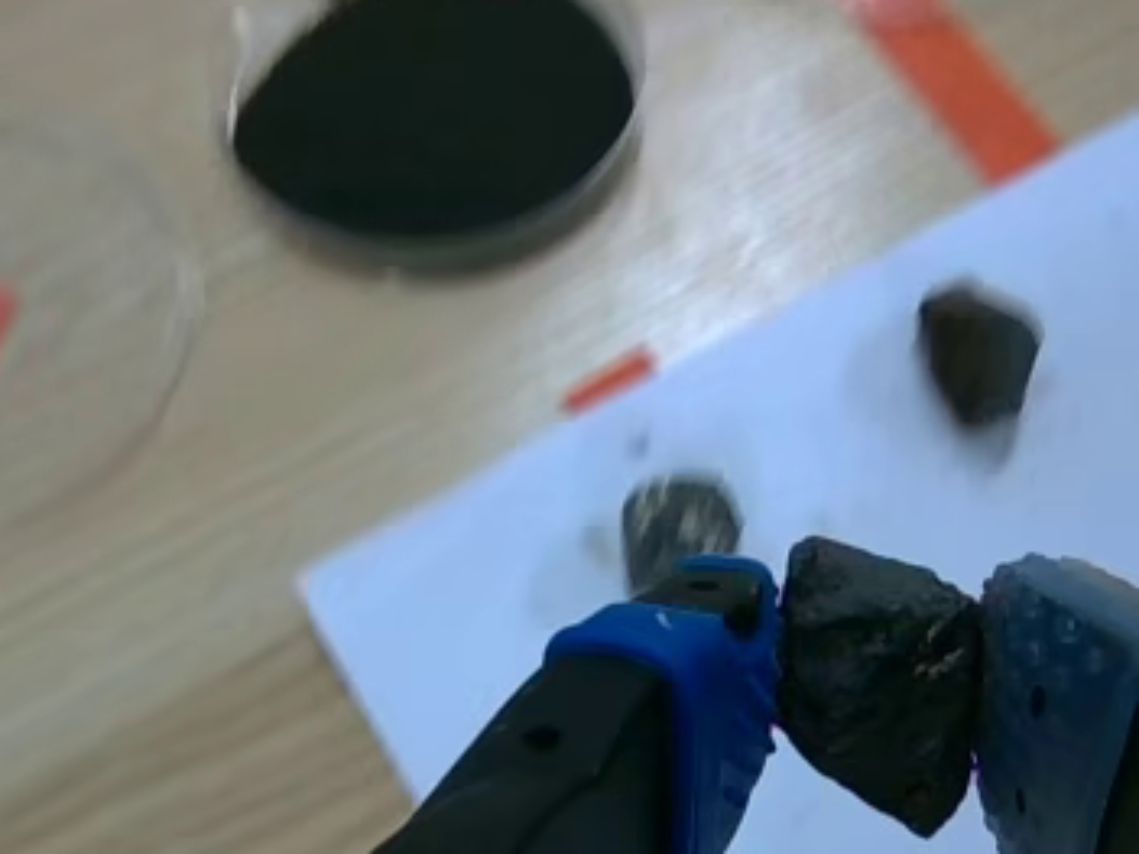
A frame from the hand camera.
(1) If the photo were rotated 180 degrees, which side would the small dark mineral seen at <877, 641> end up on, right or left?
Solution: left
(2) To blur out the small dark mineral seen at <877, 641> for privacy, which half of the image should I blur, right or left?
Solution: right
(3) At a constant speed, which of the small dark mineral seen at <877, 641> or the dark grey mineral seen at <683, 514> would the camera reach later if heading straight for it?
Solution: the dark grey mineral
